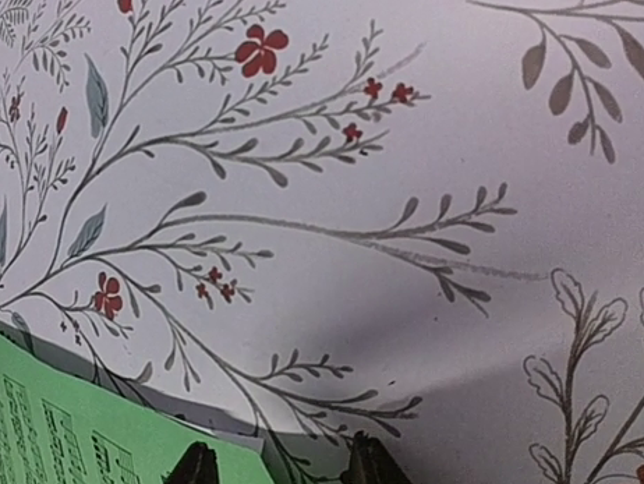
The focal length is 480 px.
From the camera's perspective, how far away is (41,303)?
0.541 ft

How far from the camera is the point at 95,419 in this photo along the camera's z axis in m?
0.146

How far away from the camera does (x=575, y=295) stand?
0.077 meters

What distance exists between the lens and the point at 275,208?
0.350 feet

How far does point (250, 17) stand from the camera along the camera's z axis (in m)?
0.107

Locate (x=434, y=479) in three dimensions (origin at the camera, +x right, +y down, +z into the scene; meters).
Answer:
(0.024, 0.050, 0.091)

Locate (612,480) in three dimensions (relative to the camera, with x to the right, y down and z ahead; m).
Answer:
(0.057, 0.046, 0.073)

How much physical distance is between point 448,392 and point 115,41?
0.458 feet

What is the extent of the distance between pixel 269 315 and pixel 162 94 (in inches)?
2.69

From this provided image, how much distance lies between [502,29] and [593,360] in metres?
0.063

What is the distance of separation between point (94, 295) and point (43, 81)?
0.090 meters

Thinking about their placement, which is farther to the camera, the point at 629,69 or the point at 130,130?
the point at 130,130

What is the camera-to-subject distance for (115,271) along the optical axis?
13.8 centimetres

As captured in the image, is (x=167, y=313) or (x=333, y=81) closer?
(x=333, y=81)

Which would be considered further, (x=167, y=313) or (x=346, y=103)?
(x=167, y=313)

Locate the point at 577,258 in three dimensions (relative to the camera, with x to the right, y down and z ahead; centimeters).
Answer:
(4.5, 0.3, 7.6)

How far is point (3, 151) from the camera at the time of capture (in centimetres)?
18.0

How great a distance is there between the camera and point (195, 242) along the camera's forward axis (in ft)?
0.392

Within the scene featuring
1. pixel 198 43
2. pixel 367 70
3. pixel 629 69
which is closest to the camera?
pixel 629 69

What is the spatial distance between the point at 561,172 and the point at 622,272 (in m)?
0.021

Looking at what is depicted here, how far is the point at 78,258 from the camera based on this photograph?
148 millimetres

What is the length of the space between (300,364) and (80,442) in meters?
0.111

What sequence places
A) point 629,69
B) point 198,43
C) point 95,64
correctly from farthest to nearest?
point 95,64, point 198,43, point 629,69
